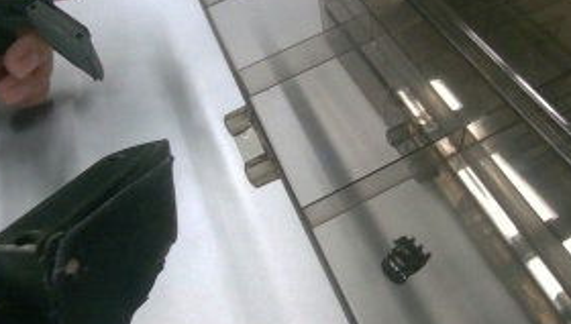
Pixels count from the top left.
Operator: At what distance from the camera does the point at <480, 247> appear?
Robot: It's 8.3 inches away.
Operator: Work out how far the point at <565, 125> is from the point at <268, 249>.
Robot: About 6.2 inches.
Operator: Out of the point at <194, 56> and the point at <268, 249>, which is closer in?
Robot: The nearer one is the point at <268, 249>.
Operator: depth from camera for the point at <447, 286>
Robot: The camera is 8.2 inches from the point at <447, 286>.
Operator: how far is it the point at <523, 310> to the point at <194, 56>
Robot: About 10.2 inches.
Operator: Does the point at <186, 92> sit beyond the 5.6 inches mark from the camera?
Robot: yes
